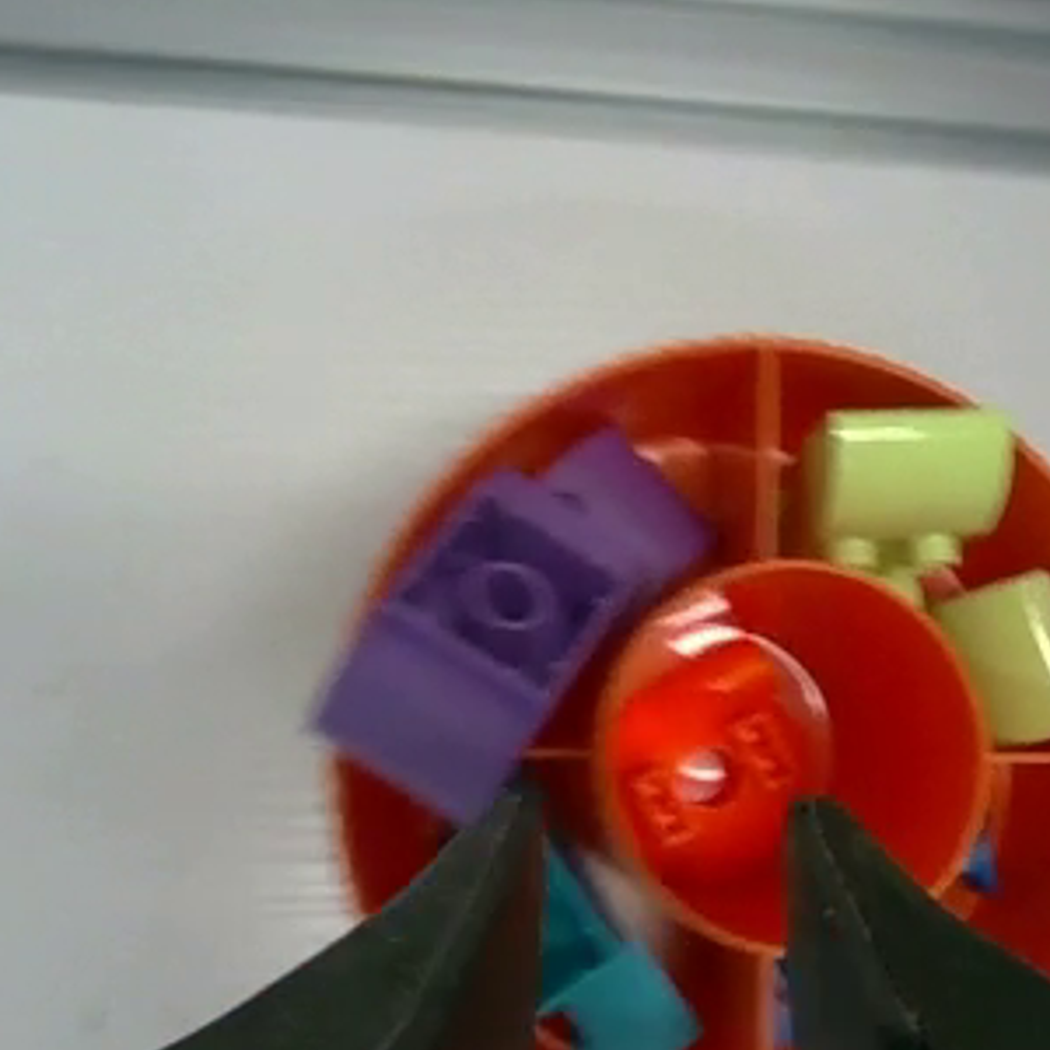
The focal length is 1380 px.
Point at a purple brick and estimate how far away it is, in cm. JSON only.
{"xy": [495, 624], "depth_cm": 22.3}
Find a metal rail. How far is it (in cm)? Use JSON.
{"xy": [421, 50], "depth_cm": 35.5}
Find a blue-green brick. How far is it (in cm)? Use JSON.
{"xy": [596, 985], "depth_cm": 25.2}
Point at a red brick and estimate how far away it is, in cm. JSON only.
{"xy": [715, 750], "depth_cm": 28.0}
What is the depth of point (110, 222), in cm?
32.2
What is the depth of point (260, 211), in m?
0.33
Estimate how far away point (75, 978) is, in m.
0.30
